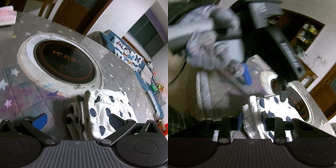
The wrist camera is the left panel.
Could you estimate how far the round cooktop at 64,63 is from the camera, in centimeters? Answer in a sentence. The z-distance from the camera to the round cooktop at 64,63 is 29.4 centimetres.
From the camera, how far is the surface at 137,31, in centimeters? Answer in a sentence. Seen from the camera, the surface at 137,31 lies at a depth of 246.1 centimetres.
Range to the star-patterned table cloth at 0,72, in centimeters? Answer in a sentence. The range from the camera to the star-patterned table cloth at 0,72 is 14.8 centimetres.
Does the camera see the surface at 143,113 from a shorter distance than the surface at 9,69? no
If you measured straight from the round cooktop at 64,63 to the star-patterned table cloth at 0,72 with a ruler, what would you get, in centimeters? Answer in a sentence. In the real scene, the round cooktop at 64,63 and the star-patterned table cloth at 0,72 are separated by 19.2 centimetres, point to point.
